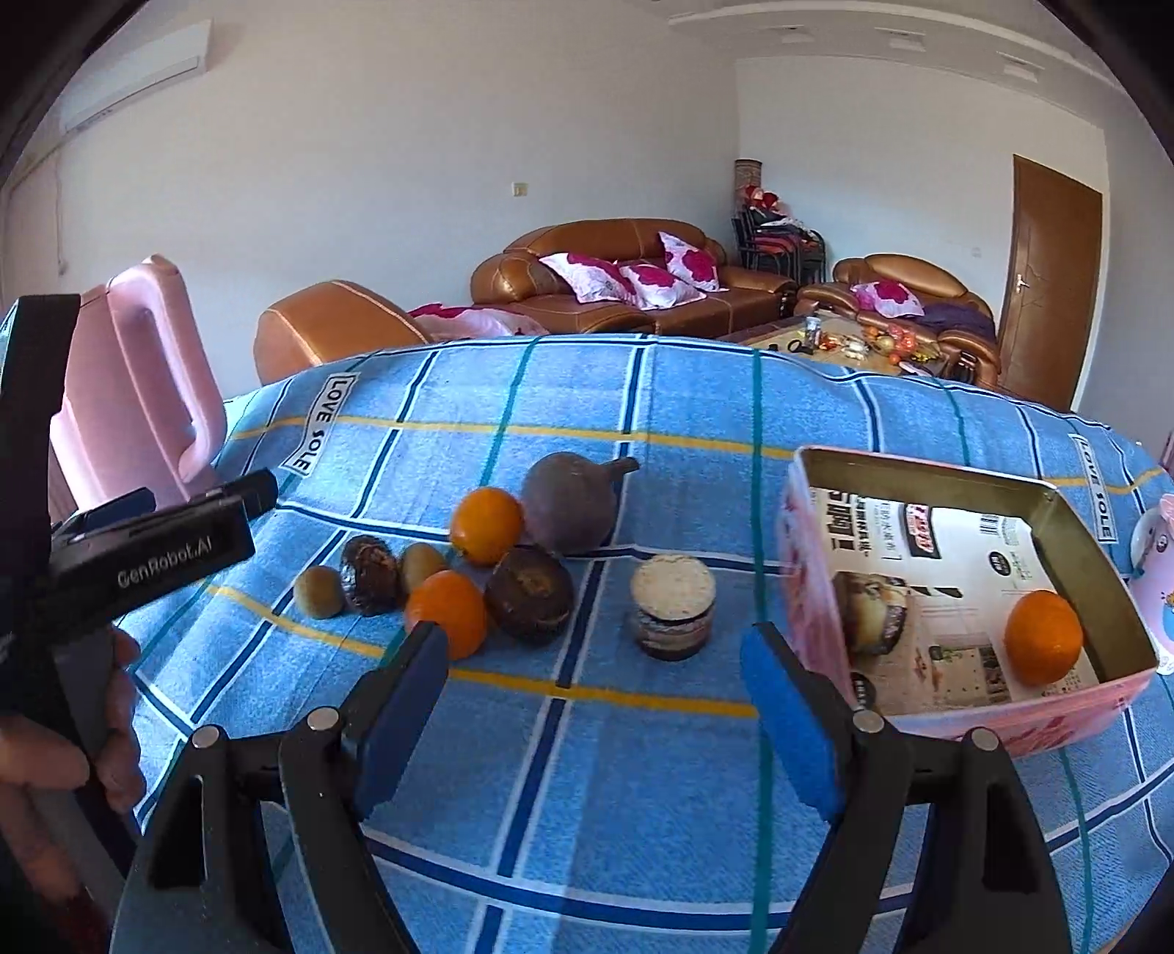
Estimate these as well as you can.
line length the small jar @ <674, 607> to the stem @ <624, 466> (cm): 7.5
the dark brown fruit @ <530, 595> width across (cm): 3.6
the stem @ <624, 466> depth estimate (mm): 208
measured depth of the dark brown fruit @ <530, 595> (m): 0.175
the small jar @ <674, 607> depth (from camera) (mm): 158
